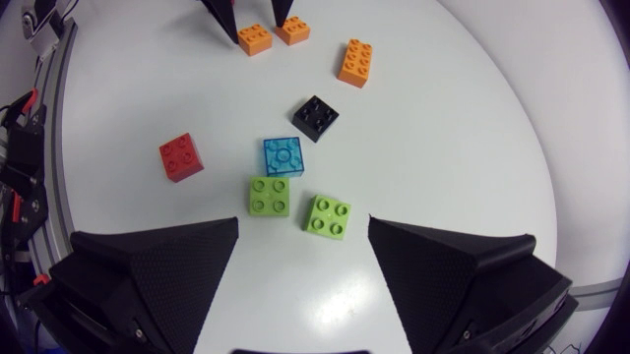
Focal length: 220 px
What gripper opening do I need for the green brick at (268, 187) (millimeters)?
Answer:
Probably around 30 millimeters.
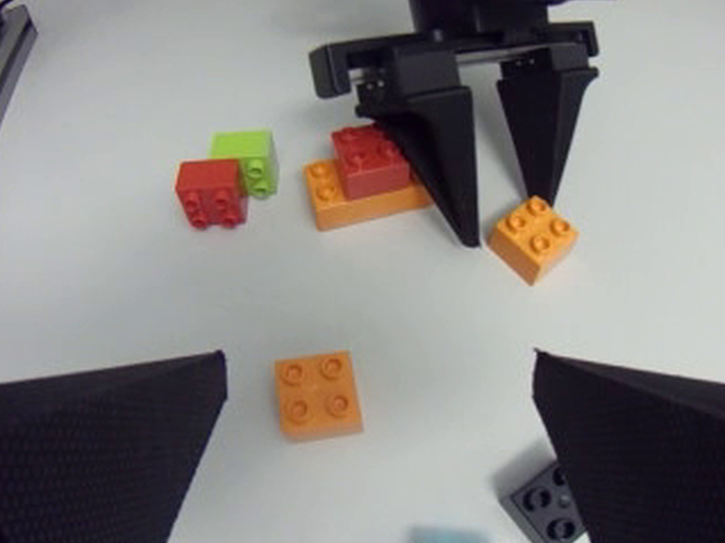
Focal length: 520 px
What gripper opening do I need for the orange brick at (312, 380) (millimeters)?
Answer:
Probably around 32 millimeters.
